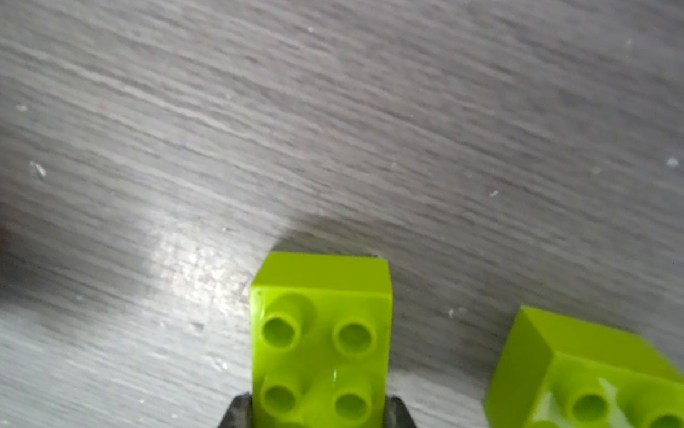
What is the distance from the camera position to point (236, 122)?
0.092 meters

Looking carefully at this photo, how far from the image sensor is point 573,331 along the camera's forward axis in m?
0.094

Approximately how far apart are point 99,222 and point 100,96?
3.2 centimetres

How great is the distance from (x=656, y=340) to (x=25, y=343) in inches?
7.02

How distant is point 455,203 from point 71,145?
9.9 centimetres

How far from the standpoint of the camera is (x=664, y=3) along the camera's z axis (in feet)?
0.260

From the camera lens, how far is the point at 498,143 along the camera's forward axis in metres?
0.090

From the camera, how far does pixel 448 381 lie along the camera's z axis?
108 millimetres

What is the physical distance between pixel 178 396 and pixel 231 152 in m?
0.073

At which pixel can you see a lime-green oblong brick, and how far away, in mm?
(320, 326), 81 mm

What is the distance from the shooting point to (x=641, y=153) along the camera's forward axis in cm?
8.8

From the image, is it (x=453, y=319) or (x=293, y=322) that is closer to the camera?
(x=293, y=322)

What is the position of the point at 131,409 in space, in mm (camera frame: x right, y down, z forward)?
(-66, 56, 119)

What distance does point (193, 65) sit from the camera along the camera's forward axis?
0.089 m

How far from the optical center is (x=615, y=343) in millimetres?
93

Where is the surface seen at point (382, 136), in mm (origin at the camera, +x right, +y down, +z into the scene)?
(10, -18, 91)

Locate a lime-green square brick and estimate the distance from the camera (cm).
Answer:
(588, 409), 8.4 cm
